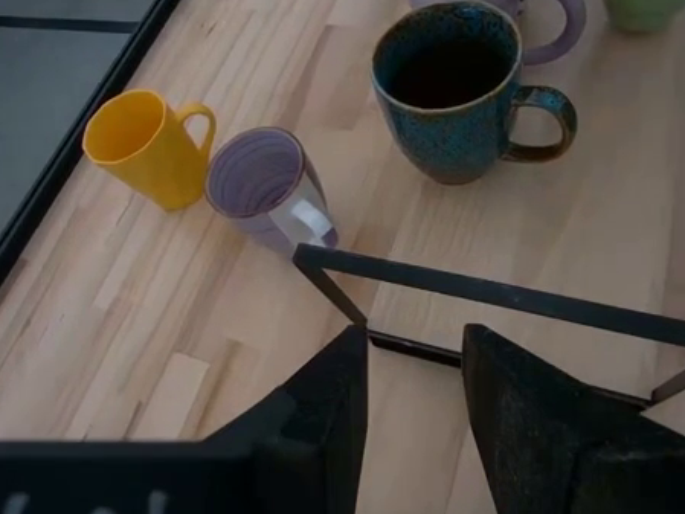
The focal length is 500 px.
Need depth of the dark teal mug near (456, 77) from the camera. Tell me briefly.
14.5 inches.

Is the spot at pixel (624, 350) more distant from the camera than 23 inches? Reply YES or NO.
NO

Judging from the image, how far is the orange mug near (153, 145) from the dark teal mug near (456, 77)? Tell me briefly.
About 10.9 inches apart.

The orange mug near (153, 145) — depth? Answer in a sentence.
The orange mug near (153, 145) sits about 18.2 inches away.

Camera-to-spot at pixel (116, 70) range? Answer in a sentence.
I'd say 26.0 inches.

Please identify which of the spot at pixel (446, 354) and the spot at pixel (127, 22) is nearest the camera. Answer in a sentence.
The spot at pixel (446, 354) is nearer the lens.

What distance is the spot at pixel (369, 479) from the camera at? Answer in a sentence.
I'd estimate 14.7 inches.

